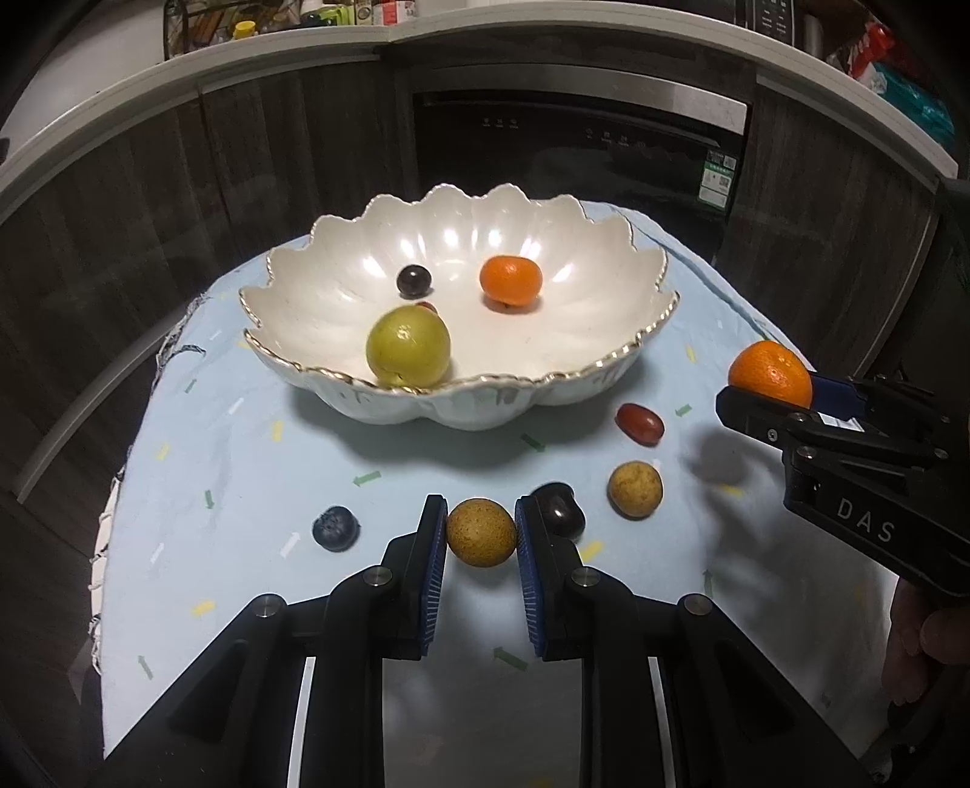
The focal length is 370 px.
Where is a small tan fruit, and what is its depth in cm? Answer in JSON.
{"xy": [480, 533], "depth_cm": 10.7}
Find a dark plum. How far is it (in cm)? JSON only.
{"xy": [561, 514], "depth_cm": 14.9}
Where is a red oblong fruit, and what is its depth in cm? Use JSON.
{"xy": [639, 424], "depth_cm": 19.2}
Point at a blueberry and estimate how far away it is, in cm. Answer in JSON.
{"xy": [335, 527], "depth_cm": 15.5}
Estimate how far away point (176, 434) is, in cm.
19.9
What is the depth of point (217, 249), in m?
0.436
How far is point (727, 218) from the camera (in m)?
0.386
